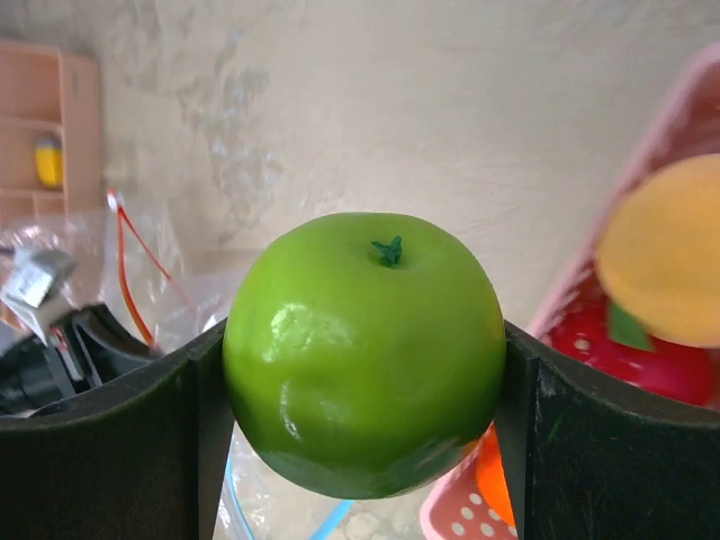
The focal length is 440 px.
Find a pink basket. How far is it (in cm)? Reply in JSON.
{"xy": [683, 132], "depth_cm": 20.1}
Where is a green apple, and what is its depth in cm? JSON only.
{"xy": [363, 348], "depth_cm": 9.1}
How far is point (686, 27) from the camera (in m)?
0.238
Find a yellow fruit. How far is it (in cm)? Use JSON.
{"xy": [658, 248], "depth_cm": 17.0}
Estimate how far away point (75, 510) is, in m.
0.064
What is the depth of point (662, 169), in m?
0.199
